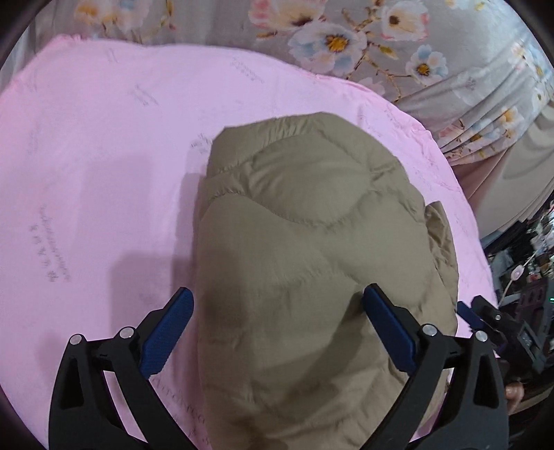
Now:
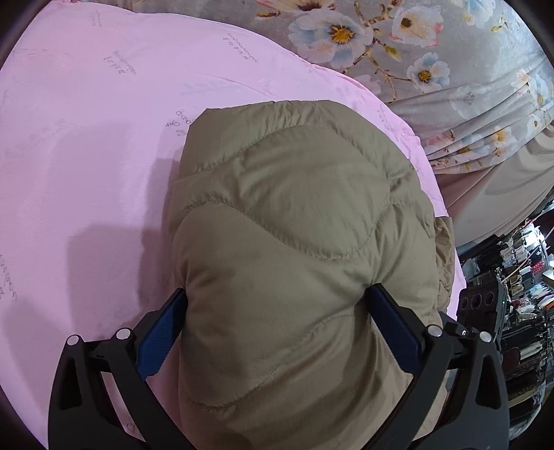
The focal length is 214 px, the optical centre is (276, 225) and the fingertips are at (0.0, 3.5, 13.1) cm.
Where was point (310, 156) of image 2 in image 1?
[299, 158]
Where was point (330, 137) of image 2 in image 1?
[318, 142]
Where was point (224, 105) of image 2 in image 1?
[238, 123]
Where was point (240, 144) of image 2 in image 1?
[250, 152]
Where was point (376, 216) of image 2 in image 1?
[355, 198]
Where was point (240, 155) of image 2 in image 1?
[250, 160]
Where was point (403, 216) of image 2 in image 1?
[385, 201]
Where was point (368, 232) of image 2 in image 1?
[348, 209]
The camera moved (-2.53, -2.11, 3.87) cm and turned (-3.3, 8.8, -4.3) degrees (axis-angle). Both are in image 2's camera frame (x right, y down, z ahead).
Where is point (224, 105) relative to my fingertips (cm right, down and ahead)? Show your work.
Match in image 1: (238, 123)
Lens distortion: too large to triangulate
Depth ≈ 24.7 cm
Right of the camera ≈ -7.0 cm
Down from the camera ≈ -16.0 cm
From the fingertips = (right, down, depth) - fingertips = (-7.0, -16.0, 24.7) - (0.0, 3.5, 13.1) = (-7.0, -19.5, 11.6) cm
Between the fingers? no
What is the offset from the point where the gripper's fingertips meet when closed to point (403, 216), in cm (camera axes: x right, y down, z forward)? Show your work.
Match in image 1: (385, 201)
Lens distortion: too large to triangulate
Depth ≈ 12.1 cm
Right of the camera ≈ 8.2 cm
Down from the camera ≈ -0.6 cm
From the fingertips = (right, down, depth) - fingertips = (8.2, -0.6, 12.1) - (0.0, 3.5, 13.1) = (8.2, -4.1, -1.0) cm
Between the fingers? no
